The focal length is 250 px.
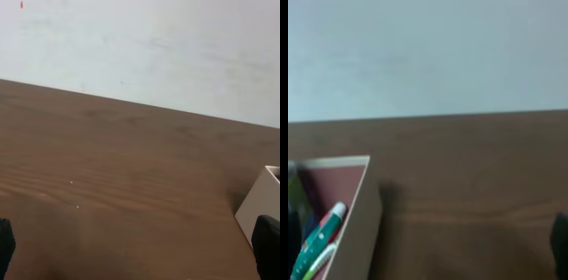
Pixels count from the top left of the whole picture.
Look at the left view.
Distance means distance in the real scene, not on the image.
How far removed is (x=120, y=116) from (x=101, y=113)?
0.040 meters

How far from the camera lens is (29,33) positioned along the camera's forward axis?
0.516 meters

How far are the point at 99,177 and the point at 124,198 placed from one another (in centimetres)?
5.2

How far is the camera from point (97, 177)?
0.364 metres

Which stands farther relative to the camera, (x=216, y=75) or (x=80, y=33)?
(x=216, y=75)

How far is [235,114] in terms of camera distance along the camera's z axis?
65.0cm

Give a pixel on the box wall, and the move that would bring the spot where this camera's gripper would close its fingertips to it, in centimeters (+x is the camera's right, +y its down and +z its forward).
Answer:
(265,206), offset (14.9, 4.2, 20.0)

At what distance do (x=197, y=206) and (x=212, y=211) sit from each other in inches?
0.87

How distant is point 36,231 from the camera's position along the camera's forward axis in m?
0.268

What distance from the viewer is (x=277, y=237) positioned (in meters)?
0.082

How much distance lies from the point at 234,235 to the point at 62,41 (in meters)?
0.483

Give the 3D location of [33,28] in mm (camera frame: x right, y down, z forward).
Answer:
(-221, -232, 512)

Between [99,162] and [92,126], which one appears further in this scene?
[92,126]

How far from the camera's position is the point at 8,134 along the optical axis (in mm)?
399

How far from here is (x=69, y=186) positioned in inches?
13.22

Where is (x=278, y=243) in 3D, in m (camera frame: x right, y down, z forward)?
(0.043, 0.032, 0.081)

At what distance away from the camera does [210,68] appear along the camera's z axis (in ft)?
1.908

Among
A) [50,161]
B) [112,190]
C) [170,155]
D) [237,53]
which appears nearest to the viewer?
[112,190]
